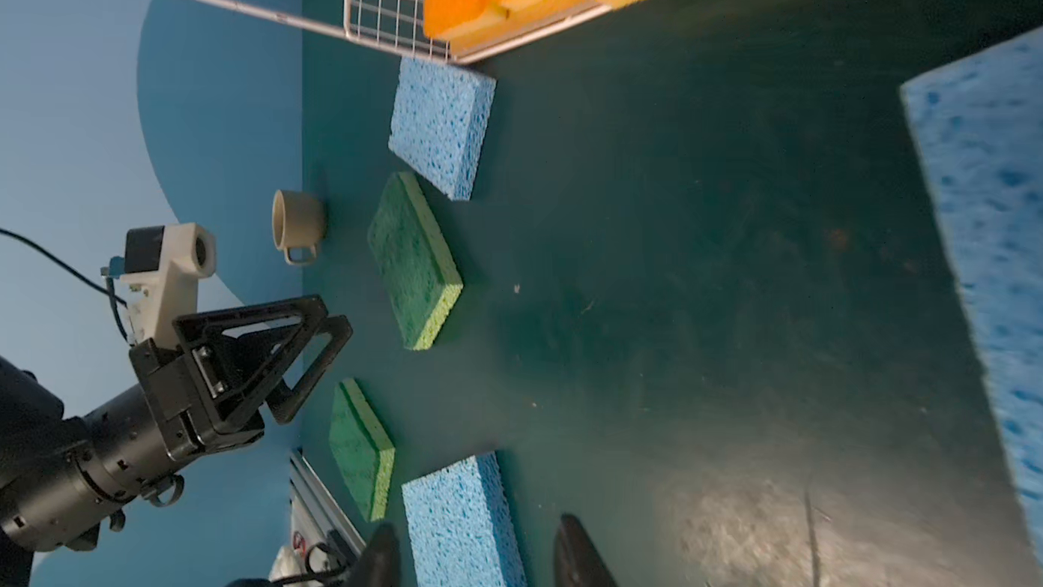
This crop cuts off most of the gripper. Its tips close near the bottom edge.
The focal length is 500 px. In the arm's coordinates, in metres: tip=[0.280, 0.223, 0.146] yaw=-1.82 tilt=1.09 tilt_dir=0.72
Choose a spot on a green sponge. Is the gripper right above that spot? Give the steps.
Green sponge: pixel (410, 252)
Where the gripper would land: (814, 450)
Offset right in the picture ≈ -0.274 m
Offset up in the picture ≈ 0.082 m
Picture right, in the arm's axes = (cos(yaw), sin(yaw)) = (cos(-1.82), sin(-1.82)) = (-0.247, -0.969)
Picture up, in the arm's axes = (-sin(yaw), cos(yaw)) = (0.969, -0.247)
Move = offset right * picture right + offset up * picture up = -0.274 * (-0.247, -0.969) + 0.082 * (0.969, -0.247) = (0.147, 0.245) m
New position = tip + move = (0.280, 0.223) + (0.147, 0.245) = (0.427, 0.468) m
Length of the move = sqrt(0.147^2 + 0.245^2) = 0.286 m
Lined up (within 0.02 m)? 0.286 >= 0.02, so no
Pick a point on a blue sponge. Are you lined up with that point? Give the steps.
Blue sponge: pixel (455, 502)
Where the gripper would land: (814, 450)
Offset right in the picture ≈ -0.208 m
Offset up in the picture ≈ -0.077 m
Picture right, in the arm's axes = (cos(yaw), sin(yaw)) = (cos(-1.82), sin(-1.82)) = (-0.247, -0.969)
Picture up, in the arm's axes = (-sin(yaw), cos(yaw)) = (0.969, -0.247)
Move = offset right * picture right + offset up * picture up = -0.208 * (-0.247, -0.969) + (-0.077) * (0.969, -0.247) = (-0.023, 0.221) m
New position = tip + move = (0.280, 0.223) + (-0.023, 0.221) = (0.257, 0.444) m
Length of the move = sqrt((-0.023)^2 + 0.221^2) = 0.222 m
Lined up (within 0.02 m)? 0.222 >= 0.02, so no
